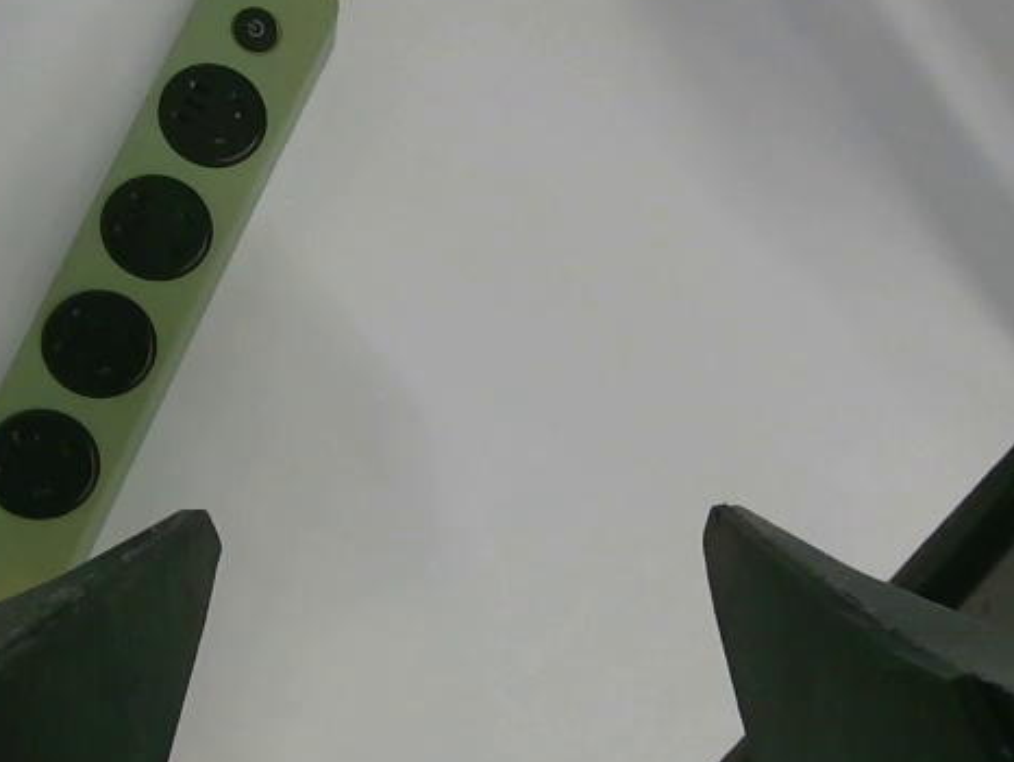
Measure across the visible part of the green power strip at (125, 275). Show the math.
Physical span ≈ 4.8 cm
Endpoints: (71, 248), (201, 314)
Apparent span = √((201 - 71)² + (314 - 248)²) = 146 px
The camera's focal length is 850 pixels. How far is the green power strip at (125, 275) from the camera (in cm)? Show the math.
Distance from the camera = focal length × physical span / apparent span = 850 × 4.8 / 146 = 27.9 cm
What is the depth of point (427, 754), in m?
0.344
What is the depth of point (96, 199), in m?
0.294
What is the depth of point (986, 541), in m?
0.414
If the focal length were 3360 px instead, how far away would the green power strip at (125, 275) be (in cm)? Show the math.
Distance from the camera = focal length × physical span / apparent span = 3360 × 4.8 / 146 = 110.5 cm
